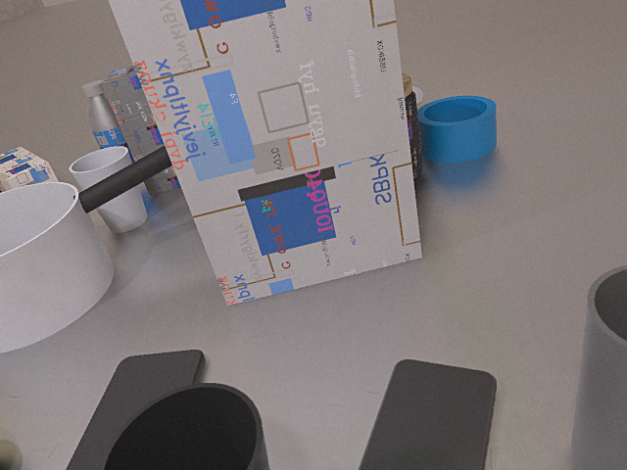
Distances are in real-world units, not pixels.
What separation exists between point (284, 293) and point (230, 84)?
0.642ft

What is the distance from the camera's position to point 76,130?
1.07m

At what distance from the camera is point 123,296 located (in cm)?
52.3

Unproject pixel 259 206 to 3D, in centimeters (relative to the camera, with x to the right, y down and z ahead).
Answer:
(-4.5, -2.4, 42.4)

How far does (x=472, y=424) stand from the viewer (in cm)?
31.2

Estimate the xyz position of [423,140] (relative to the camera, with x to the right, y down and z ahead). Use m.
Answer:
(0.137, -0.117, 0.630)

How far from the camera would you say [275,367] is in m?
0.40

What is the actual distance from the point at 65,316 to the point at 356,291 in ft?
0.93

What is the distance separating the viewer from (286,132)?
0.39 m

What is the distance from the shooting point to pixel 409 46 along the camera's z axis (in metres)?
1.10

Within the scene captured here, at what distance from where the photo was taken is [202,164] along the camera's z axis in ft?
1.31

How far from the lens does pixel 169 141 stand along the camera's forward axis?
38.5 cm

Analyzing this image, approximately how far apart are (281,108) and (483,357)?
235mm

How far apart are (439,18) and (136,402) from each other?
1.19 m

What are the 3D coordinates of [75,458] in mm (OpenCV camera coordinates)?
(-164, 155, 353)

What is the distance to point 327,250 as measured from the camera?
17.93 inches
